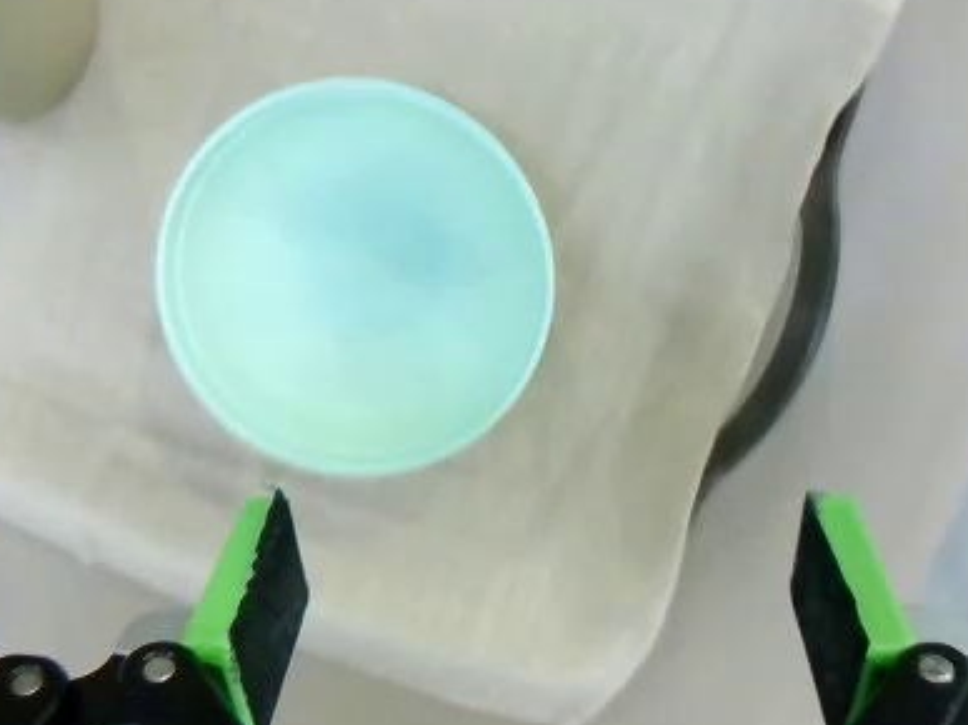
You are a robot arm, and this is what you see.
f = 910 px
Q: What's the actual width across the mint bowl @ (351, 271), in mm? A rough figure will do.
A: 114
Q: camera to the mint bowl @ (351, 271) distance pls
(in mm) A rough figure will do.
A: 270
